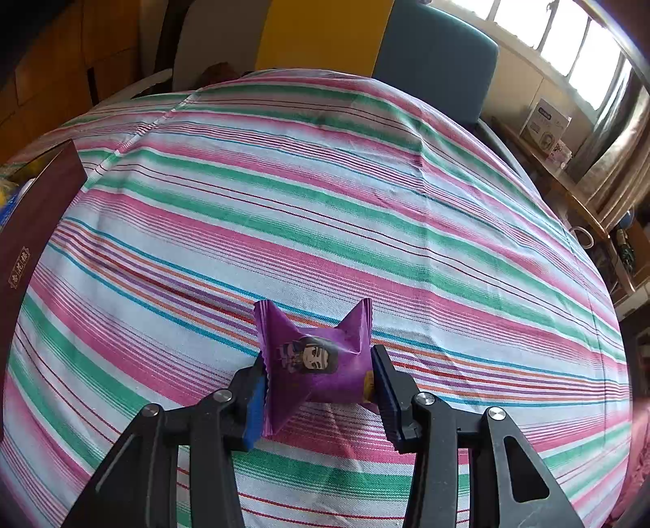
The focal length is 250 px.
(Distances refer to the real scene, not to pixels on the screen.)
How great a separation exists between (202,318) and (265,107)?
280mm

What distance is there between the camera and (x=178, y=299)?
124 mm

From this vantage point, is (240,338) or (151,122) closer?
(240,338)

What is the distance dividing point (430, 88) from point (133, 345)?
87.9cm

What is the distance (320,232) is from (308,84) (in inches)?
9.22

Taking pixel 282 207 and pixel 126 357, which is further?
pixel 282 207

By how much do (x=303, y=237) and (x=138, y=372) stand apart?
0.13 metres

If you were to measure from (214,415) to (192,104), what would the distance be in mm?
395

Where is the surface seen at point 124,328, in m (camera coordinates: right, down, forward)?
(-0.111, 0.025, 0.106)

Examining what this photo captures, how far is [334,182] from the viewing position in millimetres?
201

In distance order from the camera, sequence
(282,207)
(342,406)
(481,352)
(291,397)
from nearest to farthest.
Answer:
(291,397)
(342,406)
(481,352)
(282,207)

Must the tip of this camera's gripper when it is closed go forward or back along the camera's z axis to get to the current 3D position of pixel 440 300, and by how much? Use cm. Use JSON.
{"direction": "forward", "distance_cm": 2.9}

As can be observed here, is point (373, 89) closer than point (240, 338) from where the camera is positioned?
No

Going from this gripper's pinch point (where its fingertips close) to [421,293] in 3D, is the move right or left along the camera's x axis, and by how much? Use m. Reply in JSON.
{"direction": "right", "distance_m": 0.064}

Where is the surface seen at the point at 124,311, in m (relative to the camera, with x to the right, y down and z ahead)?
(-0.115, 0.016, 0.111)

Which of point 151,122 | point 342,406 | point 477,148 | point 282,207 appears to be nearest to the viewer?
point 342,406

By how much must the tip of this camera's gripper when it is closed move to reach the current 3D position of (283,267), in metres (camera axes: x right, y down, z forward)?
(-0.025, -0.047, 0.020)

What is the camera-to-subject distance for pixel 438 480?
0.136 feet

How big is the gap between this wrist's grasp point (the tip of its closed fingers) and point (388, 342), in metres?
0.04

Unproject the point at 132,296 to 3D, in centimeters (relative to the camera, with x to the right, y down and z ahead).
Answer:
(-11.3, 0.7, 11.7)

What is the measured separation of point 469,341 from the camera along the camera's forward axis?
0.478 feet

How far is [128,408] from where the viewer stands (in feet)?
0.28

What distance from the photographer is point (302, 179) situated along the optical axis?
0.20m

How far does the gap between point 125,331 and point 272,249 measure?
4.10 inches

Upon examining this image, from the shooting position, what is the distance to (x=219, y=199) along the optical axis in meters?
0.17

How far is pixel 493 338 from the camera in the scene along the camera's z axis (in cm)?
15.1

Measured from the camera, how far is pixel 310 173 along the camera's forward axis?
20.1 cm
